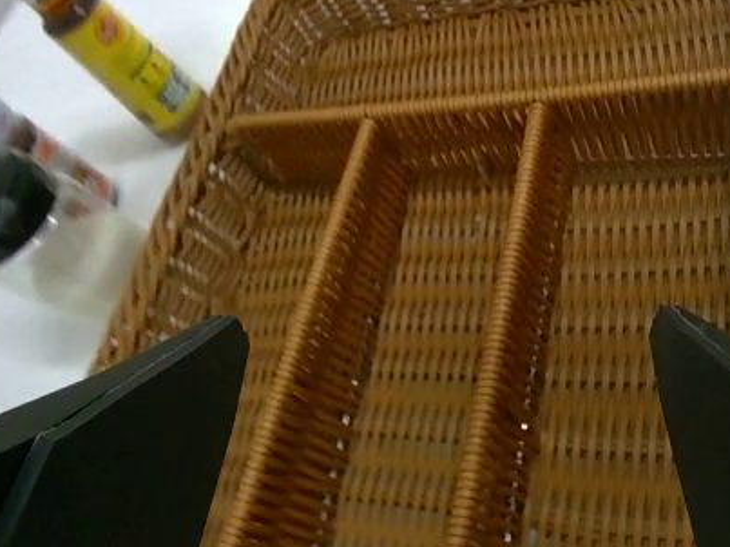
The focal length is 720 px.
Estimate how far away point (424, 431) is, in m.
0.300
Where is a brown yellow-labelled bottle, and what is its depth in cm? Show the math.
Position in the image: (147, 82)
Edge pixels: (71, 54), (113, 9)
Apparent size = √((113 − 71)² + (54 − 9)²) = 62 px
True size ≈ 3.6 cm
Distance = focal length × true size / apparent size = 720 × 3.6 / 62 = 41.8 cm
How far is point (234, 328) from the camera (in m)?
0.143
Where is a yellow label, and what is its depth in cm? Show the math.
Position in the image: (107, 46)
Edge pixels: (82, 22), (186, 118)
Apparent size = √((186 − 82)² + (118 − 22)²) = 142 px
True size ≈ 8.3 cm
Distance = focal length × true size / apparent size = 720 × 8.3 / 142 = 42.1 cm
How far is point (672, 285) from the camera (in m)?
0.291
